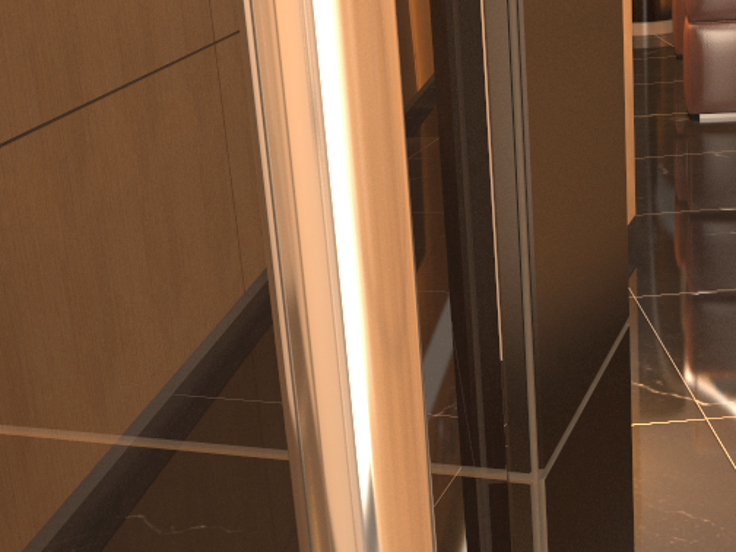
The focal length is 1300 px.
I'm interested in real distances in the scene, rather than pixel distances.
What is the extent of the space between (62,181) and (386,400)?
9 centimetres

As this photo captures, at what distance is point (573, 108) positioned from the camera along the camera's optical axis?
115 centimetres

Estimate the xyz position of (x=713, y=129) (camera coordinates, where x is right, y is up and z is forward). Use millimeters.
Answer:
(1803, 767, 6676)

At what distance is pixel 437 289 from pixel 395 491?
52 cm

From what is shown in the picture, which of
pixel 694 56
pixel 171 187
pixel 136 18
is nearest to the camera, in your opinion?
pixel 136 18

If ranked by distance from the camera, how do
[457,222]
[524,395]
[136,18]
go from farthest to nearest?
1. [524,395]
2. [457,222]
3. [136,18]

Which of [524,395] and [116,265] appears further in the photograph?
[524,395]

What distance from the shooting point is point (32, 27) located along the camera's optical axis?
0.83 feet

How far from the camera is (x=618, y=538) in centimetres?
144

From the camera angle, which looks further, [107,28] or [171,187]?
[171,187]

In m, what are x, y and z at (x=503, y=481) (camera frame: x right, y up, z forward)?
(0.11, -0.17, 1.06)

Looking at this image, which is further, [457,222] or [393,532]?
[457,222]

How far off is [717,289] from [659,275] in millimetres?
254

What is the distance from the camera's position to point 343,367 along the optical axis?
21 cm

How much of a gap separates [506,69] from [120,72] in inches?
28.8

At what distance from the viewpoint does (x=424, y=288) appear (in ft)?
2.27

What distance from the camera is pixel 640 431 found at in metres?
3.31

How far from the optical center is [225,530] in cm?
36

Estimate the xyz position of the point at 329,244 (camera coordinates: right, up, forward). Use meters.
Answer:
(-0.01, 0.00, 0.20)

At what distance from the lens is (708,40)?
6.75 m

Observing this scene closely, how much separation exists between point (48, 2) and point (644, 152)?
622cm

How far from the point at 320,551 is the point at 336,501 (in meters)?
0.01

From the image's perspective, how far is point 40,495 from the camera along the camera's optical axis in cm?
25
